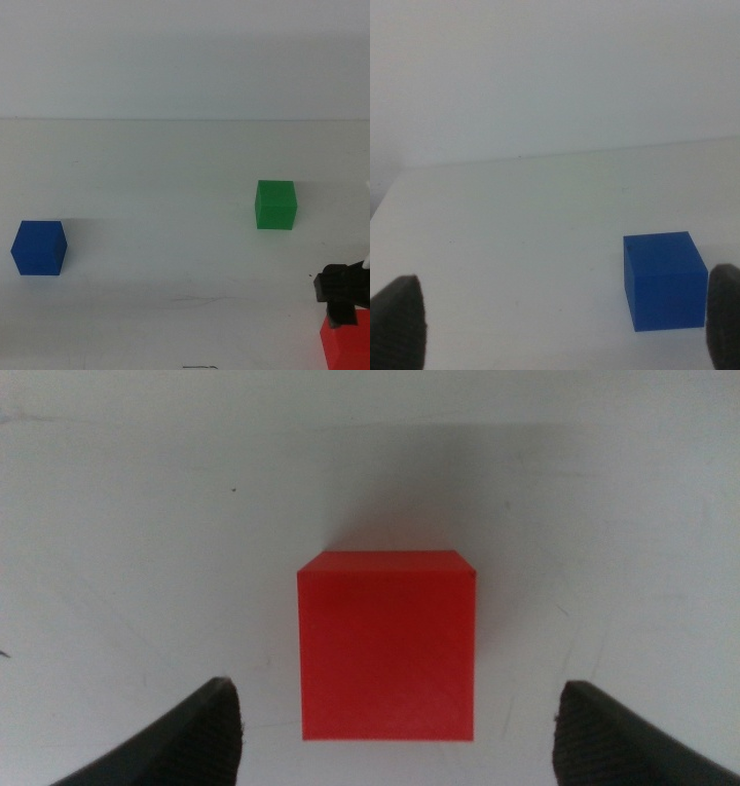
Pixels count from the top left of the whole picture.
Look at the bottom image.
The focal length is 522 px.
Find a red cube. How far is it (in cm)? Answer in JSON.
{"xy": [388, 645], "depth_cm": 14.8}
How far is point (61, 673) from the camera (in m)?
0.206
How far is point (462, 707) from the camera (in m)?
0.150
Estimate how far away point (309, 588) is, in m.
0.148
